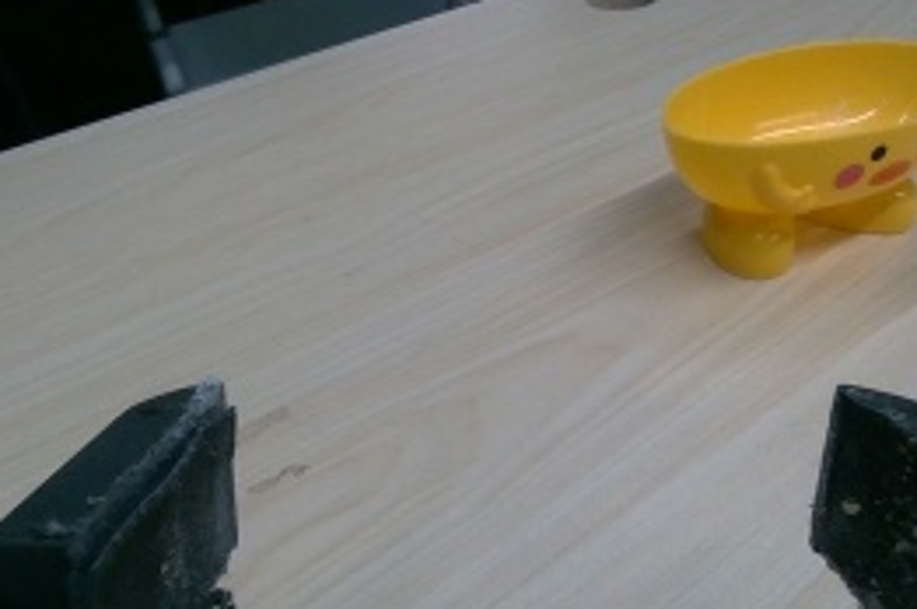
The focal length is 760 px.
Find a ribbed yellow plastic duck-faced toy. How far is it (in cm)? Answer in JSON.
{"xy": [761, 155], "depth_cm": 25.1}
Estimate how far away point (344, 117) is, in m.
0.436
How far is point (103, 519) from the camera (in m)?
0.066
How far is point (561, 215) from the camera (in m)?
0.337
